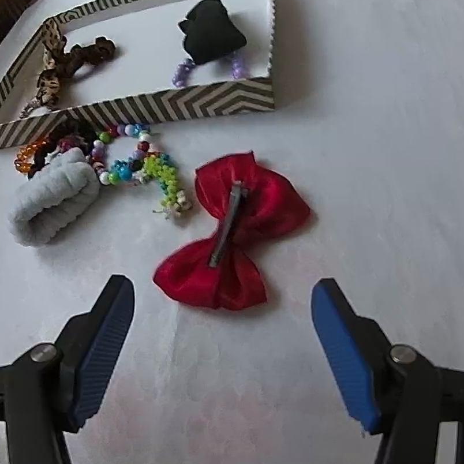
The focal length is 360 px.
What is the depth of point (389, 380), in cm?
6.8
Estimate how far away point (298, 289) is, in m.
0.196
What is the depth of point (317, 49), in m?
0.299
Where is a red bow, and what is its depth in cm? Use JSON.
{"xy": [272, 210], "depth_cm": 21.0}
